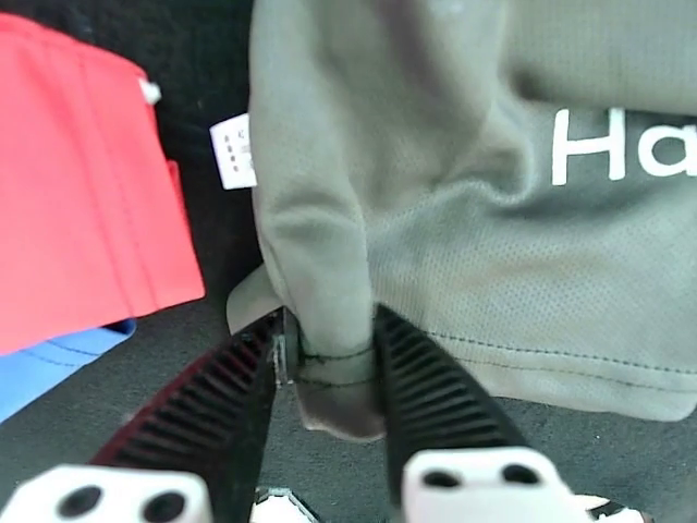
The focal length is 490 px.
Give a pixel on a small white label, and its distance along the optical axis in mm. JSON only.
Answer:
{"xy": [232, 150], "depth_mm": 129}

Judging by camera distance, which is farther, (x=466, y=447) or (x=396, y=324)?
(x=396, y=324)

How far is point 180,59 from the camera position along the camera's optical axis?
12.0 cm

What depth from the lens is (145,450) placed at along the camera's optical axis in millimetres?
82

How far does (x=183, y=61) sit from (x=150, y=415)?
8.2 cm

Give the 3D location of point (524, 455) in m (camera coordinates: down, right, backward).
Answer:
(0.032, 0.030, -0.079)

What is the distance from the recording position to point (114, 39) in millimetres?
118

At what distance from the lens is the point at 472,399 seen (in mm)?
93

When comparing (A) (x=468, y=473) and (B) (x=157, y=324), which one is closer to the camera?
(A) (x=468, y=473)

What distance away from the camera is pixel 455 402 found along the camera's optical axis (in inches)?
3.65

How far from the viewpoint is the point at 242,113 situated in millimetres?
128

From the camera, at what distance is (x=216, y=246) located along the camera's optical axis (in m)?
0.150

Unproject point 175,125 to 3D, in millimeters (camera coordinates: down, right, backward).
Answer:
(-34, -42, -130)

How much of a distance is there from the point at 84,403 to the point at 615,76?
21.0cm

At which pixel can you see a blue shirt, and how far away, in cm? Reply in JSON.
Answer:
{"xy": [54, 365], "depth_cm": 12.8}

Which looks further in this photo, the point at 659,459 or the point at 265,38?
the point at 659,459

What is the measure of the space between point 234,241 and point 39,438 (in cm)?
14.4

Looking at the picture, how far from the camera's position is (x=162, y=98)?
0.126 meters
